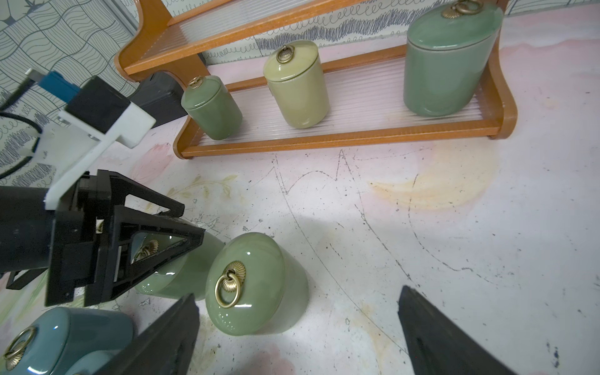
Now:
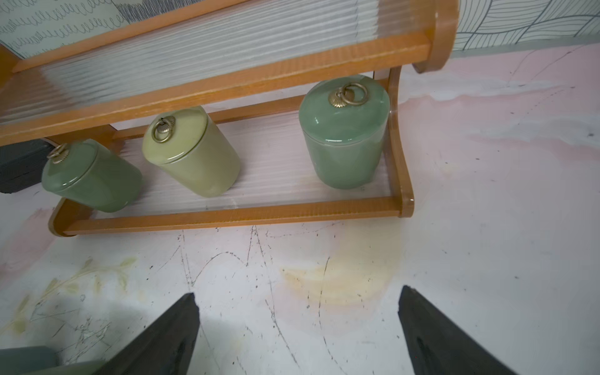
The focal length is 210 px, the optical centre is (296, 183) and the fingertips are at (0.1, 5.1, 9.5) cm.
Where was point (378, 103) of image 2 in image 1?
[492, 13]
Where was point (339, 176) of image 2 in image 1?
[439, 94]
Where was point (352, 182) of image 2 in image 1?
[448, 106]
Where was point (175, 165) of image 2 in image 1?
[287, 87]
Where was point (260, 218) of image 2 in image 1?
[352, 138]
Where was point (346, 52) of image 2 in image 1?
out of view
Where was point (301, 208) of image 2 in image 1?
[392, 131]
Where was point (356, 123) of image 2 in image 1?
[470, 29]
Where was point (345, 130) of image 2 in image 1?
[458, 35]
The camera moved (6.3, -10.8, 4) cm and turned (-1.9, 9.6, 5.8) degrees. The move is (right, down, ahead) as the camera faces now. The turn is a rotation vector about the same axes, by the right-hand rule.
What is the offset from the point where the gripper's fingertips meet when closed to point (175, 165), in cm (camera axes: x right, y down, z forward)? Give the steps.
Same point in image 1: (287, 87)
Lens distortion: small
Corrected for the turn = (287, 87) rotated by (1.9, -9.6, -5.8) degrees = (240, 79)
Shift in y = 79 - 165 = -86 px
Pixels from centre = 79 - 183 = -104 px
Depth = (focal length * move down - pixels from centre * move ahead) / shift = (210 * (-10.8) - (-104) * 4) / (-86) = (-2268 - (-416)) / (-86) = -1852 / (-86) = 21.5 cm
Right of the camera = (x - centre x) * depth / focal length = (175 - 296) * 21.5 / 210 = -12.4 cm
Down from the camera = (y - centre y) * depth / focal length = (165 - 183) * 21.5 / 210 = -1.8 cm
Offset = (right, down, depth) - fingertips = (-12.4, -1.8, 21.5) - (0.1, 5.1, 9.5) = (-12.5, -6.9, 12.0) cm
Would the fingertips close on that exact spot? no
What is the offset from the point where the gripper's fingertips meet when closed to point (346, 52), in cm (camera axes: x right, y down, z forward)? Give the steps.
Same point in image 1: out of view, so can't triangulate
Depth by eye: about 13.0 cm
Right of the camera: about 3.1 cm
Down from the camera: about -7.6 cm
Offset = (right, down, depth) - fingertips = (3.1, -7.6, 13.0) - (0.1, 5.1, 9.5) = (3.0, -12.7, 3.5) cm
Would the fingertips close on that exact spot? no
